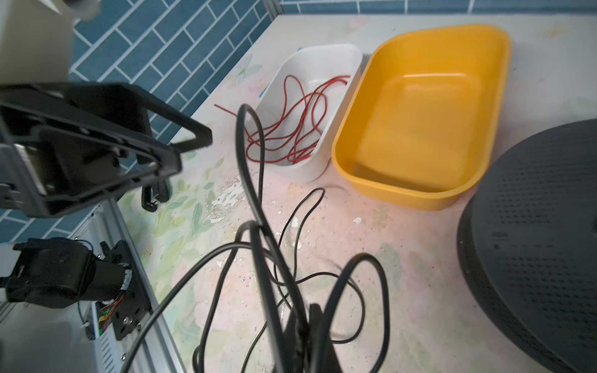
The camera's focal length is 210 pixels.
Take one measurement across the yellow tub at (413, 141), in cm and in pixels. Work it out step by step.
Actual size ~ 16.8 cm
Opposite edges: (354, 96), (496, 126)
Apparent size = sqrt((496 - 354)**2 + (126 - 96)**2) = 145 px
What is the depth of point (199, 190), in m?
0.453
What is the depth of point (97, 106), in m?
0.157
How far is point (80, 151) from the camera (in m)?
0.127
